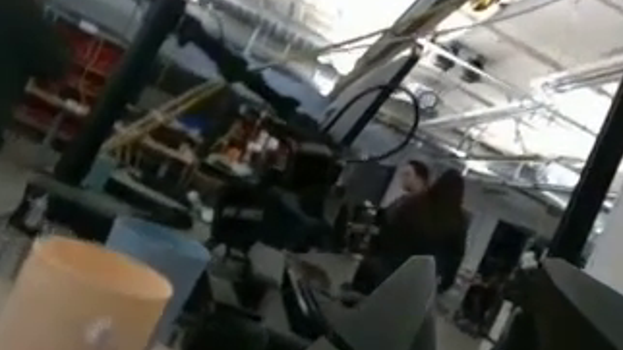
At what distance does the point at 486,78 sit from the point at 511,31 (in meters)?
0.440

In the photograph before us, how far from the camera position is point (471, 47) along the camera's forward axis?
486.4 centimetres

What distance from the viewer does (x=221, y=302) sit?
2.613 ft

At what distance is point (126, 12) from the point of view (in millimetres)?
5051

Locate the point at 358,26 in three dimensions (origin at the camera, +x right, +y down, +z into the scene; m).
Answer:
(0.373, -1.129, 4.771)

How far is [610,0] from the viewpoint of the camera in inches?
132.56

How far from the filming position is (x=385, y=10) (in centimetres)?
463.8

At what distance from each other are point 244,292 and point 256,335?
0.068 meters

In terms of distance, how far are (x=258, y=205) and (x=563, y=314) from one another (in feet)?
2.011

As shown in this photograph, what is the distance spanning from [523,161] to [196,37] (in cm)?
386.7

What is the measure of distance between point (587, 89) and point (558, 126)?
352 millimetres

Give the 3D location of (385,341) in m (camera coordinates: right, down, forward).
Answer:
(0.009, 0.019, 0.073)

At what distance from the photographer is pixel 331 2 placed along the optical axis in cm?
488.7

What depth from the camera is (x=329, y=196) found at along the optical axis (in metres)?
0.663

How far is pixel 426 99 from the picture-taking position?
198.93 inches

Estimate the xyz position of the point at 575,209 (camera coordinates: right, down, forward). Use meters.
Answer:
(0.317, 0.042, 0.711)

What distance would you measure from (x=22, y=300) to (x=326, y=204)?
329mm

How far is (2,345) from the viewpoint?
36.8 centimetres
